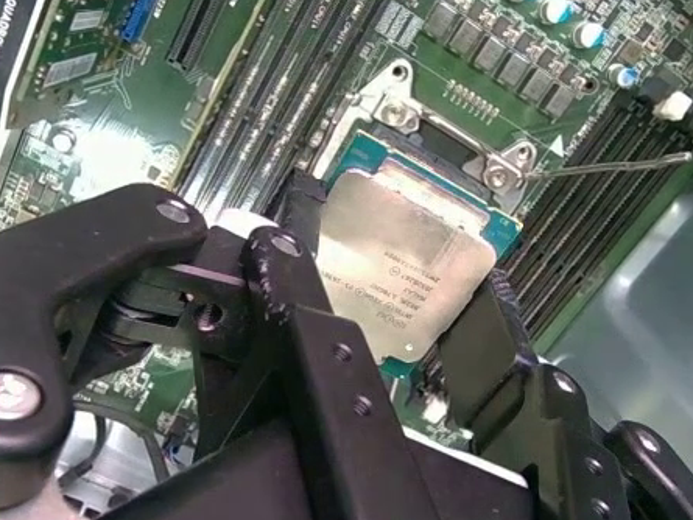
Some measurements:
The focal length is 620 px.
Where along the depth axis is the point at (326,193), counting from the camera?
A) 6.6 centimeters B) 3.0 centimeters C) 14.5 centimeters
C

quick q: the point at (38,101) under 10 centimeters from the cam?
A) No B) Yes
A

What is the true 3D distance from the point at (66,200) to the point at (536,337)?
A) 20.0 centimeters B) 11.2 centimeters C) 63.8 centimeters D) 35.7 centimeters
A

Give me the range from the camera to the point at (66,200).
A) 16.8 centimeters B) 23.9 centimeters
B

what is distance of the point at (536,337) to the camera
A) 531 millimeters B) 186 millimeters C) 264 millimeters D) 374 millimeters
C

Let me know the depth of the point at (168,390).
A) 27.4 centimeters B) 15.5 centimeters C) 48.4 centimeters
A

